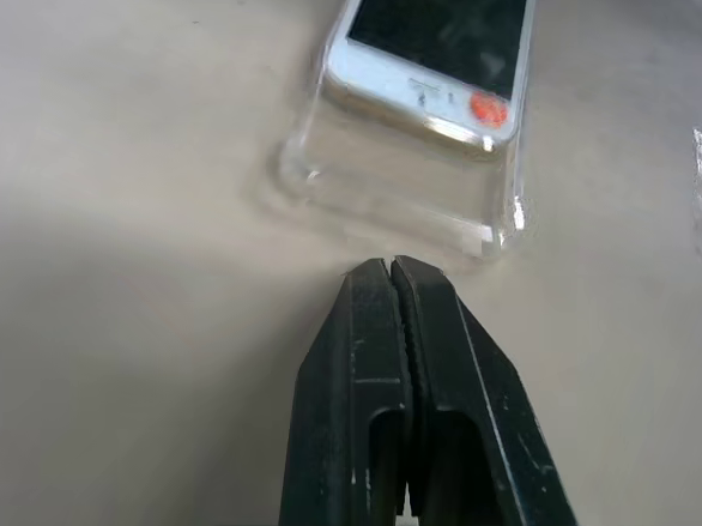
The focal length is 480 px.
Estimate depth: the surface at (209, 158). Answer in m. roughly 0.106 m
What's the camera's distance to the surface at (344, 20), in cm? roughly 12.3 cm
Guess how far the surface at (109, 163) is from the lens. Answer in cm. roughly 10.0 cm
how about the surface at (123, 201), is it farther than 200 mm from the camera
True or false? false
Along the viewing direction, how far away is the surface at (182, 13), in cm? roughly 12.0 cm
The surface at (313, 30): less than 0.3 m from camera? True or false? true
